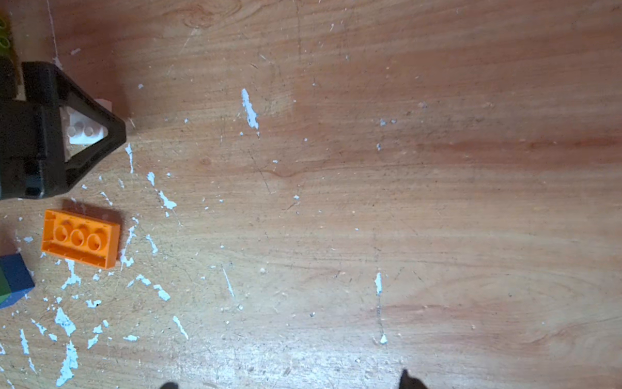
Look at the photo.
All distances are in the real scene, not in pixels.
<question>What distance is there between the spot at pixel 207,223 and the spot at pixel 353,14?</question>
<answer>16.7 cm</answer>
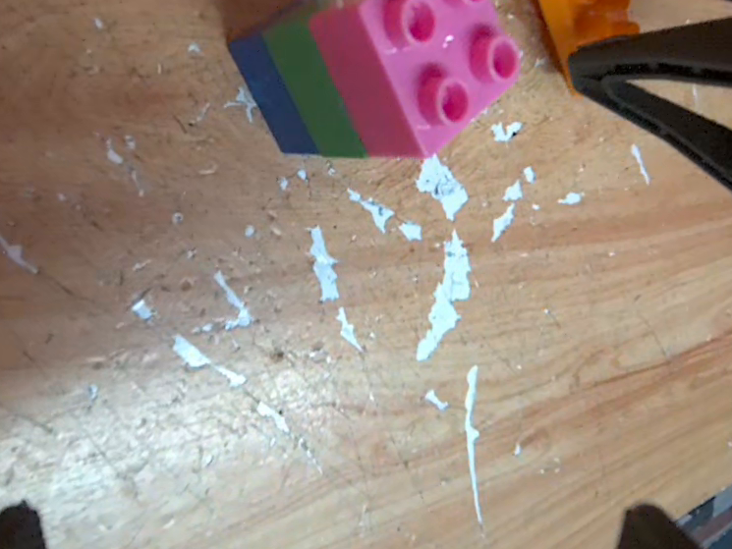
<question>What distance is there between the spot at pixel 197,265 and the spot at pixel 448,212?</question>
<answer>8.5 cm</answer>
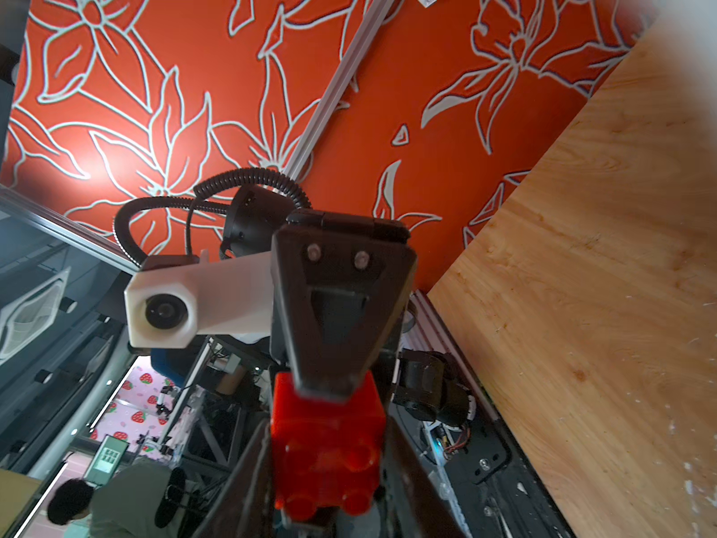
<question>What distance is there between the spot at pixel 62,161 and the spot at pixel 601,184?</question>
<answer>99.4 cm</answer>
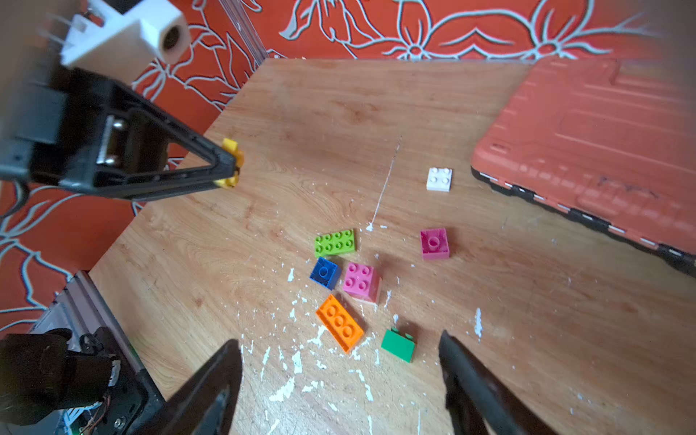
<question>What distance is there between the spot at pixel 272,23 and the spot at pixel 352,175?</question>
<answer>55.1 cm</answer>
